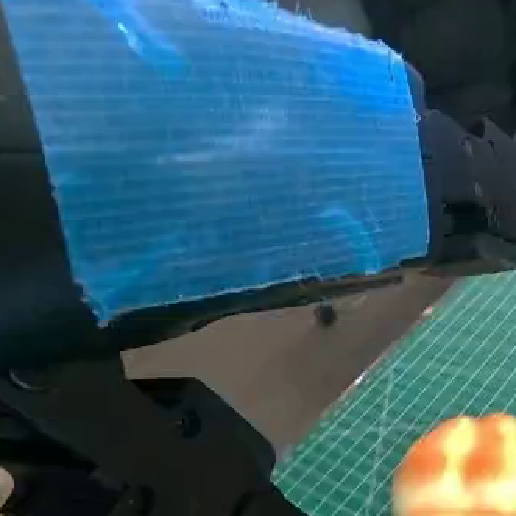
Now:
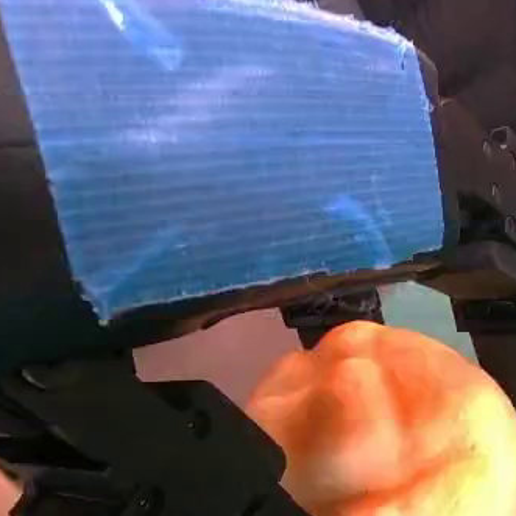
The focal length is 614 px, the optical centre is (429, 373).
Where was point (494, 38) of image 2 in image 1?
[482, 55]
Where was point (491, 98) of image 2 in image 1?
[471, 110]
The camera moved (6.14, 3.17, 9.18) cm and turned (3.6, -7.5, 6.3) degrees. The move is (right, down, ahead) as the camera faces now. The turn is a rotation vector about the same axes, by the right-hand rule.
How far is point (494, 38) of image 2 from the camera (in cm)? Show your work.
Match in image 1: (482, 55)
Lens distortion: small
Corrected for the turn = (482, 55) rotated by (-3.6, 7.5, -6.3) degrees = (528, 90)
Parallax in y = 90 - 38 = 52 px
Pixels from centre = 90 - 373 = -283 px
Depth = (focal length × move down - pixels from centre × move ahead) / parallax = (614 × 3.17 - (-283) × 9.18) / 52 = (1946.38 - (-2597.94)) / 52 = 4544.32 / 52 = 87.4 cm
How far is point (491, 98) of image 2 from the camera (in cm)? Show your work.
Match in image 1: (471, 110)
Lens distortion: small
Corrected for the turn = (471, 110) rotated by (-3.6, 7.5, -6.3) degrees = (524, 144)
Parallax in y = 144 - 98 = 46 px
Pixels from centre = 144 - 373 = -229 px
Depth = (focal length × move down - pixels from centre × move ahead) / parallax = (614 × 3.17 - (-229) × 9.18) / 46 = (1946.38 - (-2102.22)) / 46 = 4048.6 / 46 = 88.0 cm
